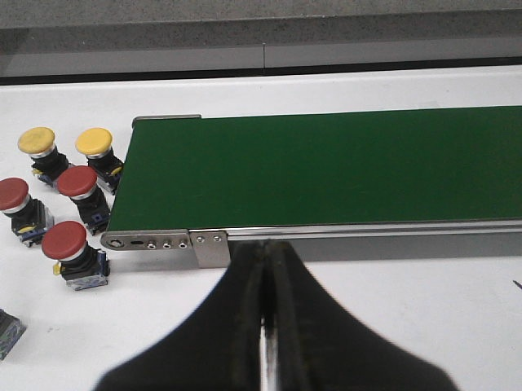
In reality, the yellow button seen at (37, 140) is 36 mm wide.
